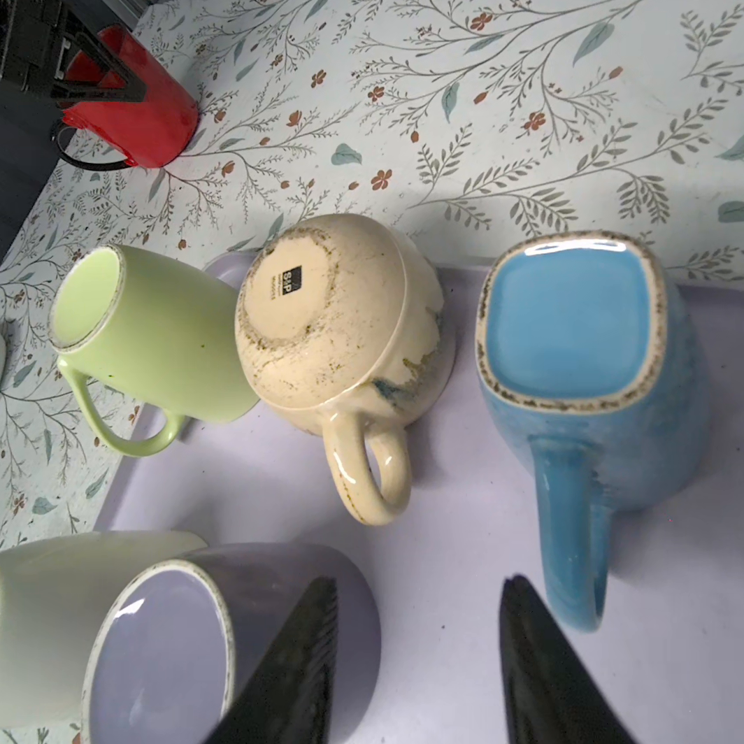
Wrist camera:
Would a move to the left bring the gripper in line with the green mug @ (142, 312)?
yes
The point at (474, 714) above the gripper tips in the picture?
no
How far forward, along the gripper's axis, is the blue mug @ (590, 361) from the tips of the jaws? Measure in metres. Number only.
0.043
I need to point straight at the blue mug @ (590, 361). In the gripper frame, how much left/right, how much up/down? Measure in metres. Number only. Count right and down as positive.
0.046, -0.026
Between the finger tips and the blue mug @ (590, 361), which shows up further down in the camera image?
the finger tips
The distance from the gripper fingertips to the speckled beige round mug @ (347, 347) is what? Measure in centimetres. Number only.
10.6
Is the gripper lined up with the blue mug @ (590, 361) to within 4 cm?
no
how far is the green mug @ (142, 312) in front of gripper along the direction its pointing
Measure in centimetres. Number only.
15.6
